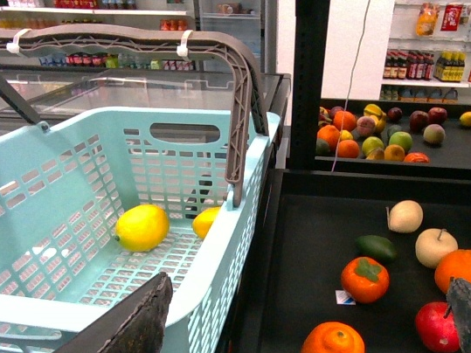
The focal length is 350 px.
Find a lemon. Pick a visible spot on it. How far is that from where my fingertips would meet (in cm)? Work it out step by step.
Where the fingertips would meet: pixel (308, 286), depth ≈ 10.2 cm
Lemon: pixel (141, 227), depth ≈ 49.1 cm
Forward = object depth - fingertip depth = 49.1 - 10.2 = 38.9 cm
Right of the fingertips ≈ -20.3 cm
Down from the fingertips ≈ -0.1 cm
Total distance = √(forward² + right² + down²) = √(38.9² + (-20.3)² + (-0.1)²) = 43.9 cm
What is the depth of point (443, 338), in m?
0.529
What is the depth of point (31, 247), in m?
0.384
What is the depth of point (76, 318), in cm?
17.1
